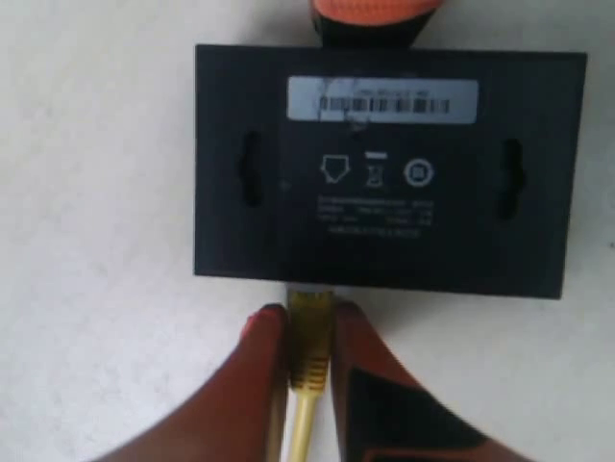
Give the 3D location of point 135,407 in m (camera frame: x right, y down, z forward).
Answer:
(-0.051, 0.059, 0.142)

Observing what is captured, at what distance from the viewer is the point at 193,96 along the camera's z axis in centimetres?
13.2

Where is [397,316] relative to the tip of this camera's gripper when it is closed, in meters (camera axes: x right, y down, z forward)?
(0.024, -0.002, 0.012)

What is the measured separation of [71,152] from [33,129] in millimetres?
13

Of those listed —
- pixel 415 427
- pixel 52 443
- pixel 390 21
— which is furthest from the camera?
pixel 52 443

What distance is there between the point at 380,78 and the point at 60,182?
9.6 cm

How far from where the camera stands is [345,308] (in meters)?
0.11

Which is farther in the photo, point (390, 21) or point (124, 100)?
point (124, 100)

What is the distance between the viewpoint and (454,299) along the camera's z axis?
0.13m

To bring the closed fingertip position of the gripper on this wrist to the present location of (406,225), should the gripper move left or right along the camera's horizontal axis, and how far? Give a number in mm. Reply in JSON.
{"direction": "right", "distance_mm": 21}

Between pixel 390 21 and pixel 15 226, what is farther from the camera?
pixel 15 226

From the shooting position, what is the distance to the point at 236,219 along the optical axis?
0.362 ft

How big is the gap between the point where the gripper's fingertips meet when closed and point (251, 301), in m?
0.02

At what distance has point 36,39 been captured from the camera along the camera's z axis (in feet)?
0.44

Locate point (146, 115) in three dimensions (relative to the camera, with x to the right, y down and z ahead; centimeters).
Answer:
(-4.5, -2.6, 13.3)

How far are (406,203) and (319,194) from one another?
2.0cm

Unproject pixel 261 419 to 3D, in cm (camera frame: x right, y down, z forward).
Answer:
(-0.6, 3.0, 6.9)

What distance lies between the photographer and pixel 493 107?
10.2cm

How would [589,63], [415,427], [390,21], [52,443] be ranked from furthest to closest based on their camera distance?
[52,443] > [589,63] > [390,21] > [415,427]

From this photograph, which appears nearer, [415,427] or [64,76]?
[415,427]

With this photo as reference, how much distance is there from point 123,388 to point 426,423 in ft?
0.34

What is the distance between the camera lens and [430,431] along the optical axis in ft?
0.22

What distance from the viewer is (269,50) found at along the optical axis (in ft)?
0.34

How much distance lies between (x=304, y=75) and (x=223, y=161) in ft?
0.09

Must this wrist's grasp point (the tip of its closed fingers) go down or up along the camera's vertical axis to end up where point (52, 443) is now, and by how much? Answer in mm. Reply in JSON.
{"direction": "down", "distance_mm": 39}

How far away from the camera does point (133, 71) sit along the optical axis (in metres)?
0.13

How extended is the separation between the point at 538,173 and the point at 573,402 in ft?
0.23
